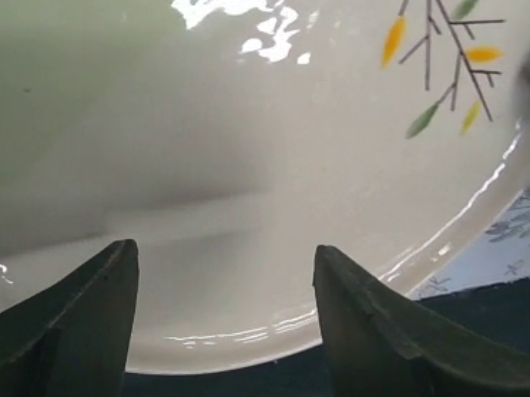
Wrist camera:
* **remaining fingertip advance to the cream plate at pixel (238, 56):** 4 cm
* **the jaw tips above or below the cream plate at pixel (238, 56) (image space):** below
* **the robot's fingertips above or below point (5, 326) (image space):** above
